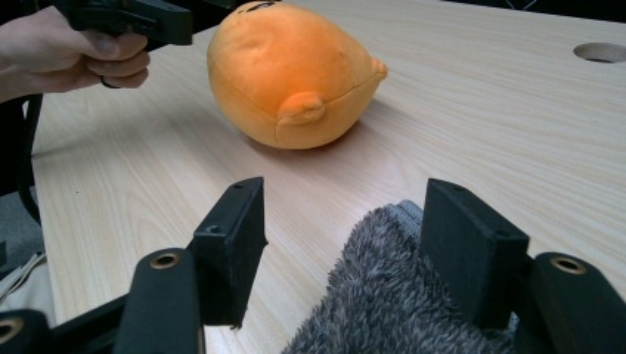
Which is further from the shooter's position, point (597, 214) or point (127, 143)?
point (127, 143)

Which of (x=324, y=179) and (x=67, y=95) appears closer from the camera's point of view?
(x=324, y=179)

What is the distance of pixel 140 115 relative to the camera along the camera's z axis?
385 mm

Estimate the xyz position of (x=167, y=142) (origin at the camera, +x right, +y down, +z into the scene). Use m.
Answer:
(-0.150, -0.036, 0.331)

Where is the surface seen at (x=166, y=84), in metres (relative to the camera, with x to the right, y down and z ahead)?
(-0.202, -0.127, 0.442)

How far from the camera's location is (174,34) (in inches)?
8.40

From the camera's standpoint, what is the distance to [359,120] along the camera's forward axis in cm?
30.7

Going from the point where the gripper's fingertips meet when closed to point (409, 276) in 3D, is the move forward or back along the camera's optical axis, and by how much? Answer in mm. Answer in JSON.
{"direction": "forward", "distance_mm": 39}

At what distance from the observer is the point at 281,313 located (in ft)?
0.592

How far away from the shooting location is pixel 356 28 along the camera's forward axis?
48.3 centimetres

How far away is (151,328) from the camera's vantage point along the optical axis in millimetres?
51

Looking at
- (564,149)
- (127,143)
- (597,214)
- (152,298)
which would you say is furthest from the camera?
(127,143)

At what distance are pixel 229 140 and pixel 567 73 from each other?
1.107 feet

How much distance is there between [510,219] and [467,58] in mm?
234

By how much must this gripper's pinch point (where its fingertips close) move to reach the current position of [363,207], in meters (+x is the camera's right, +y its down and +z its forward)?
(0.027, 0.015, 0.115)

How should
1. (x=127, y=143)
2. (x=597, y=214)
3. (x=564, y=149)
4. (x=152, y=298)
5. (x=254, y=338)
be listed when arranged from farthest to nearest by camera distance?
(x=127, y=143) > (x=564, y=149) > (x=597, y=214) > (x=254, y=338) > (x=152, y=298)

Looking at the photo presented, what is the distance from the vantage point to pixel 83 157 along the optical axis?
0.337 metres

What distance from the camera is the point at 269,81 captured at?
225mm

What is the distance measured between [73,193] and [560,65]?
0.489m

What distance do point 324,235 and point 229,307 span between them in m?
0.141

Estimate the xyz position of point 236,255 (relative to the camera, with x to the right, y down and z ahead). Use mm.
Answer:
(-18, 19, 76)

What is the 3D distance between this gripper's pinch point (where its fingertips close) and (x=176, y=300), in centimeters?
6.6

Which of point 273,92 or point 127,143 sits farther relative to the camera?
point 127,143

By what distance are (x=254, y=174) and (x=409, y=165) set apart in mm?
127

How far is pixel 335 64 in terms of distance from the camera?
22.9cm

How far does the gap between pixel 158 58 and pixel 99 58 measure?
0.991ft

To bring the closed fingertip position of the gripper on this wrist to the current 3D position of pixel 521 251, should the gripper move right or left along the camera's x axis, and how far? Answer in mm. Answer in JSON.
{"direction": "right", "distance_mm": 34}
